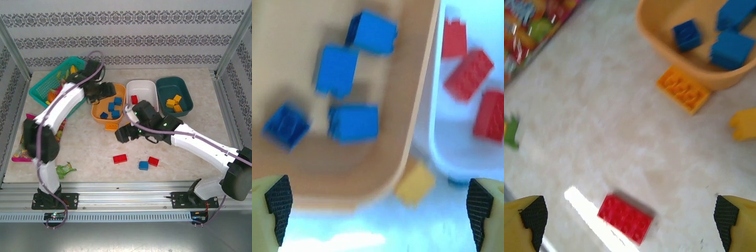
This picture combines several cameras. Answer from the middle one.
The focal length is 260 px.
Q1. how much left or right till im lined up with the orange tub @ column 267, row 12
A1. Left 10.4 centimetres

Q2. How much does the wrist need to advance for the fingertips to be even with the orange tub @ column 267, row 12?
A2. 18.1 centimetres

